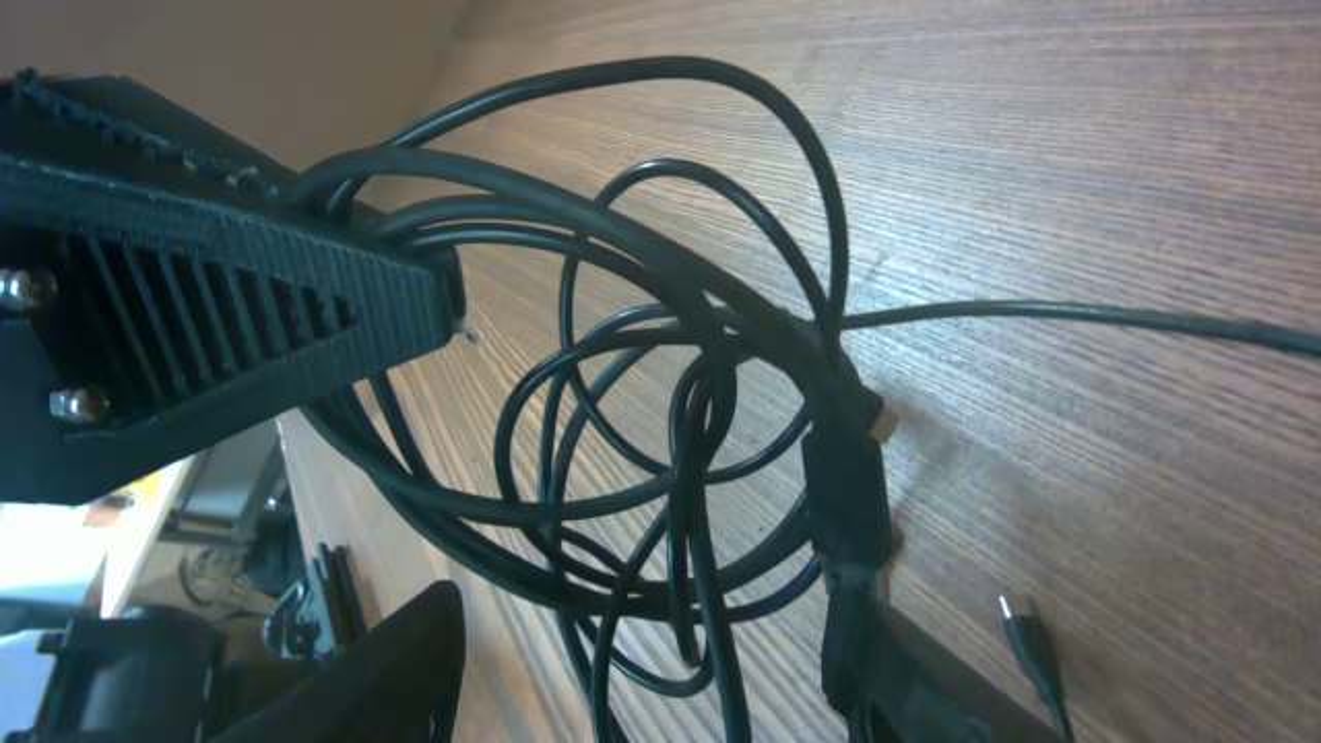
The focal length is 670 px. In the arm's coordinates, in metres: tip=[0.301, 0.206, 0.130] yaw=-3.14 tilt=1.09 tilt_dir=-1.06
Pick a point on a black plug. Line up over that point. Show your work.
Black plug: at (1024, 628)
Going straight down, the gripper lands at: (1000, 657)
Error right in the image ~ 0.008 m
Error up in the image ~ 0.007 m
Image right, in the arm's axes = (cos(yaw), sin(yaw)) = (cos(-3.14), sin(-3.14)) = (-1.000, -0.002)
Image up, in the arm's axes = (-sin(yaw), cos(yaw)) = (0.002, -1.000)
Move = error right * image right + error up * image up = 0.008 * (-1.000, -0.002) + 0.007 * (0.002, -1.000) = (-0.008, -0.007) m
New position = tip + move = (0.301, 0.206) + (-0.008, -0.007) = (0.293, 0.199) m
Distance to move = sqrt((-0.008)**2 + (-0.007)**2) = 0.011 m
Lined up to begin with (within 0.02 m)? 0.011 < 0.02, so yes
